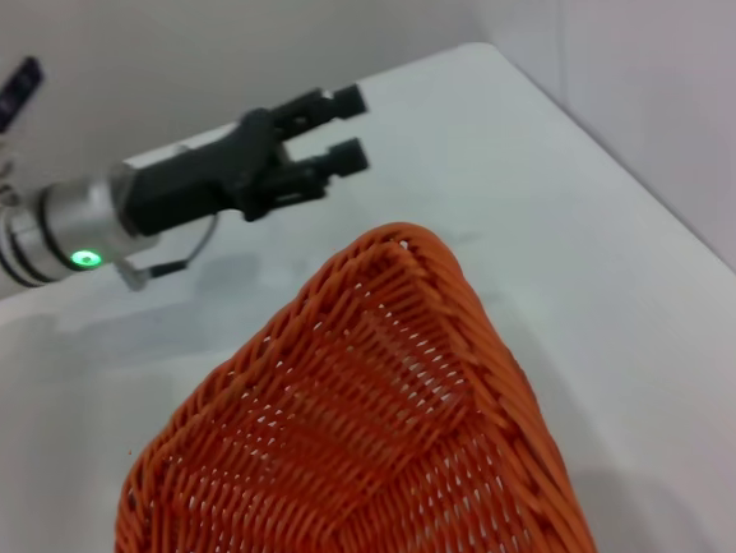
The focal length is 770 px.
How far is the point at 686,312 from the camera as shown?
0.444 metres

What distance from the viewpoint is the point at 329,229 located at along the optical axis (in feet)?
1.944

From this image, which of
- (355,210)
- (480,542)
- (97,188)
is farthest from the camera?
(355,210)

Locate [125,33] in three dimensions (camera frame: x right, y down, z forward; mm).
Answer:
(-244, -245, 791)

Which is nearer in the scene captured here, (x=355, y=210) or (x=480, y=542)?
(x=480, y=542)

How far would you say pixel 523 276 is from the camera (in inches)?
19.67

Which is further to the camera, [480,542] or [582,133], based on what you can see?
[582,133]

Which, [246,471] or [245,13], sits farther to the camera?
[245,13]

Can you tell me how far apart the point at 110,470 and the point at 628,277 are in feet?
1.096

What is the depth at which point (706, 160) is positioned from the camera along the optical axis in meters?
0.448

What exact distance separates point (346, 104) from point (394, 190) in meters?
0.147

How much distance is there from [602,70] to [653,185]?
9.0 cm

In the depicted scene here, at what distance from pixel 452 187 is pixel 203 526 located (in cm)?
32.5

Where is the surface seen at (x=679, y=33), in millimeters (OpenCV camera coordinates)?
(173, -135, 430)

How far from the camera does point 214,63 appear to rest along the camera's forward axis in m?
0.827

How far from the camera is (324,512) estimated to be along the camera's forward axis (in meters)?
0.395

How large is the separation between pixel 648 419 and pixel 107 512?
0.990 ft

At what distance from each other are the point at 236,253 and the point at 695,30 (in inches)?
13.93

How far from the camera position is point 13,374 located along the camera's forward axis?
560mm

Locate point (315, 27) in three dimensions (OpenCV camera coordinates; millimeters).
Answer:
(-55, -263, 821)

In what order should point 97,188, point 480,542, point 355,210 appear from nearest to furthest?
point 480,542, point 97,188, point 355,210

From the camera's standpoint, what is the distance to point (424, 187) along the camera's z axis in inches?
23.78

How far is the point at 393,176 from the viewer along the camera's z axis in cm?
62.6
